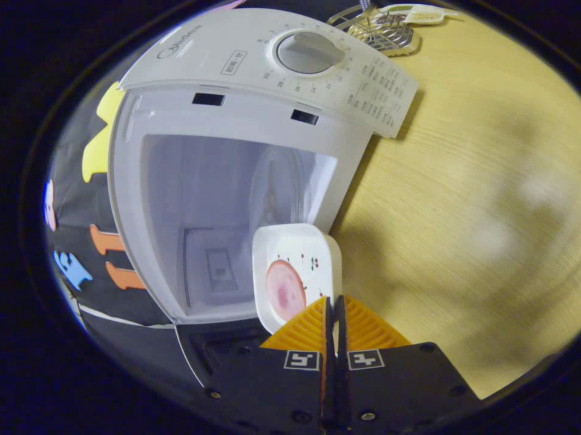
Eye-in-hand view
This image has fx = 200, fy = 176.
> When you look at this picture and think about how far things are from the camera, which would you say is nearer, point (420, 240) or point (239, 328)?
Point (420, 240)
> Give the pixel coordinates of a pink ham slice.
(286, 290)
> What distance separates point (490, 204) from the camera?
About 8.4 cm
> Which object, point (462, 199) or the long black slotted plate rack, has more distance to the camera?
Can't see any long black slotted plate rack
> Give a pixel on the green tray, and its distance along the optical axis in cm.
Not in this picture
